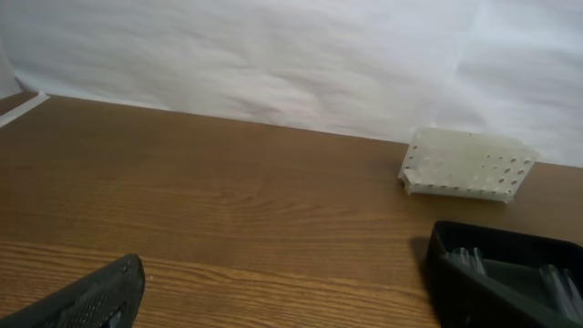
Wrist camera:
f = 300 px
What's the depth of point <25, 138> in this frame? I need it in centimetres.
47.0 centimetres
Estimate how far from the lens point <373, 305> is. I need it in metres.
0.291 metres
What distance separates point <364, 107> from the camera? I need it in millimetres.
605 millimetres
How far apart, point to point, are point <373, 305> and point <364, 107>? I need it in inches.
16.3 inches
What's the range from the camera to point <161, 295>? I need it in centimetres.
27.2 centimetres
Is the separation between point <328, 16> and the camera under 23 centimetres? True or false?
false
